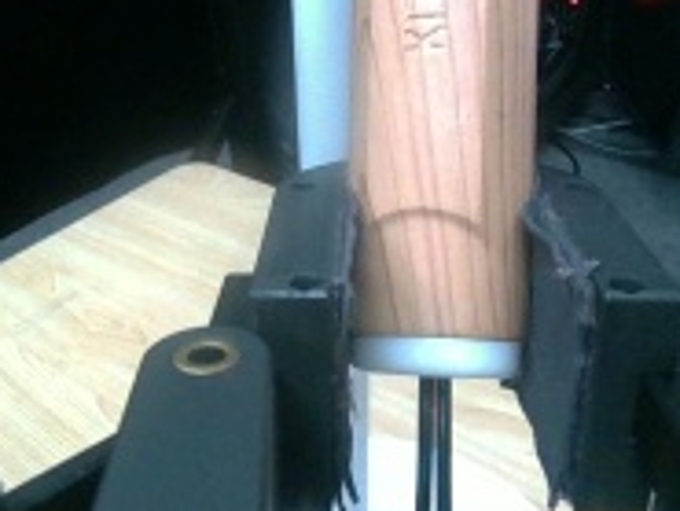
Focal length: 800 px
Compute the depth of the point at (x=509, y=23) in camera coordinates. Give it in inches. 4 inches
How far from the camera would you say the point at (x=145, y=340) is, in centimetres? 52 centimetres
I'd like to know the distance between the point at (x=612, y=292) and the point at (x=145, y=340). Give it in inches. 19 inches
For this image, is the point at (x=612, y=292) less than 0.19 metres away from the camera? yes
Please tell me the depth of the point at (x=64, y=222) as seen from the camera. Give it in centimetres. 163 centimetres
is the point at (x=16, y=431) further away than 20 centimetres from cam yes
